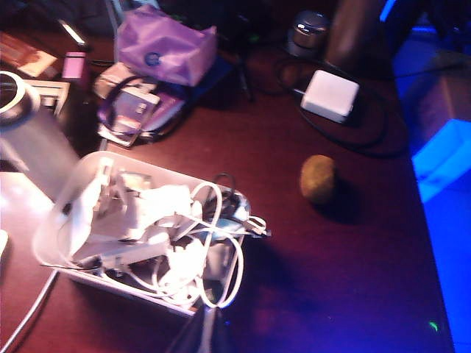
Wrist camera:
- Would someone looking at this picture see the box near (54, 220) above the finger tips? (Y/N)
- Y.
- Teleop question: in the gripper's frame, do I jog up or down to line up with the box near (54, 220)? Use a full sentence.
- For pointing at the box near (54, 220), the required vertical shift in the gripper frame is down.
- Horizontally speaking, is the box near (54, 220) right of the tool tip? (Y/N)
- N
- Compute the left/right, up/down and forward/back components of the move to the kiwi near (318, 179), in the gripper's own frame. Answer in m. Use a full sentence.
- In gripper coordinates, the offset from the fingertips to the kiwi near (318, 179) is 0.113 m right, 0.149 m down and 0.344 m forward.
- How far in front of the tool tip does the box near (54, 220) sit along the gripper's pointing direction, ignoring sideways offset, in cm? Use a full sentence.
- The gripper's remaining advance to be level with the box near (54, 220) is 25.6 cm.
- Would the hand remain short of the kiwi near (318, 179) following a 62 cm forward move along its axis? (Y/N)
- N
